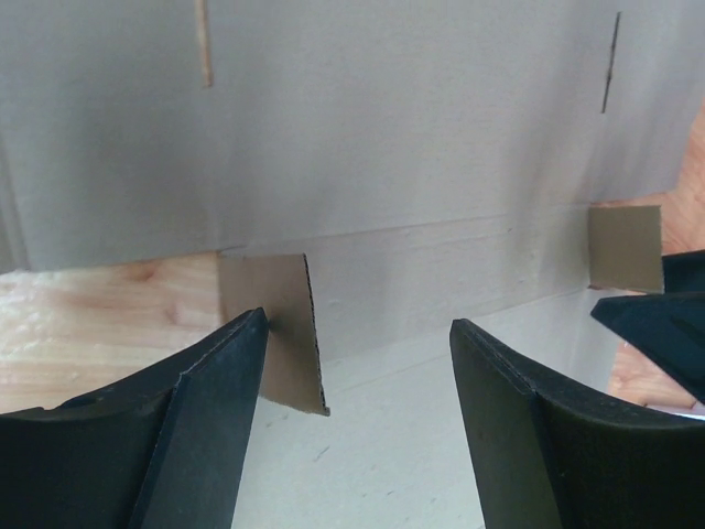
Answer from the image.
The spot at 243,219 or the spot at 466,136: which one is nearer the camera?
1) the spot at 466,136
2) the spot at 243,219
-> 2) the spot at 243,219
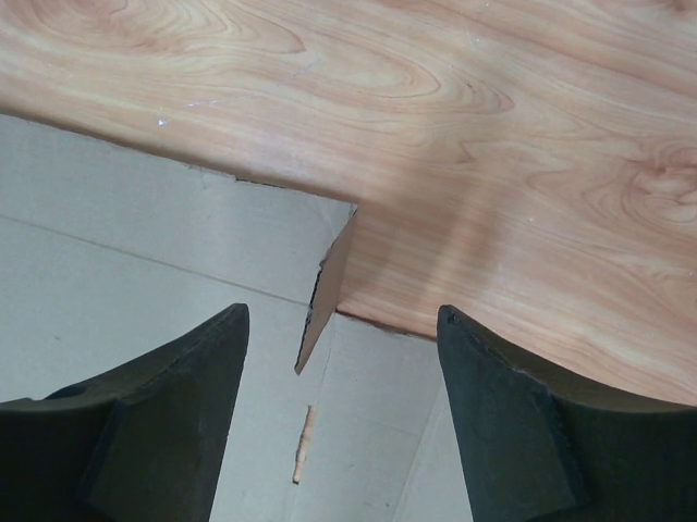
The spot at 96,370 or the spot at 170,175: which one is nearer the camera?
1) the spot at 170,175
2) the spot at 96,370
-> 1) the spot at 170,175
